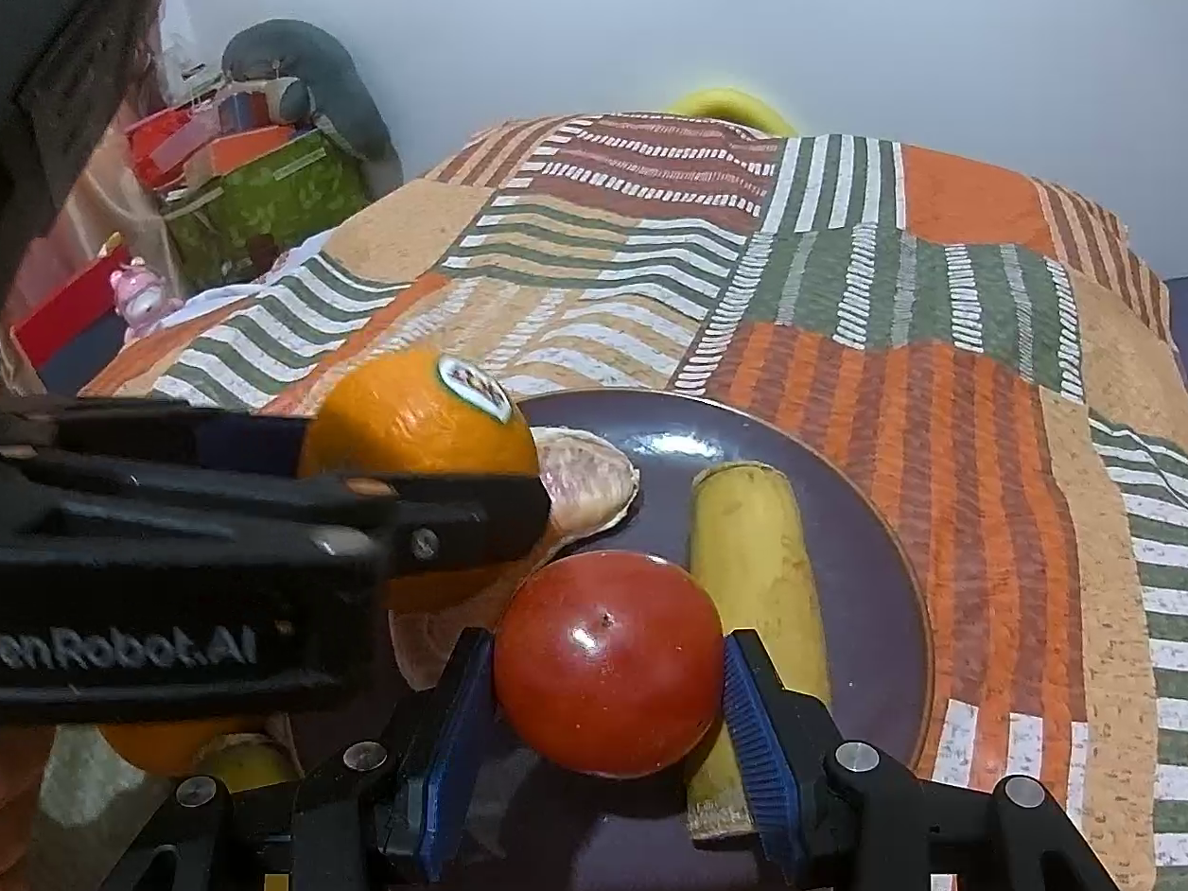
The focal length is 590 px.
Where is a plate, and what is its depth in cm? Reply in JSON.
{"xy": [571, 869], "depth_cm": 12.9}
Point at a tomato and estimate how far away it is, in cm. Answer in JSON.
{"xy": [608, 643], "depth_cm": 10.2}
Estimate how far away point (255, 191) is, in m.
1.081
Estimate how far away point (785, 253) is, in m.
0.334
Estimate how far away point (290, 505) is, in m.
0.067
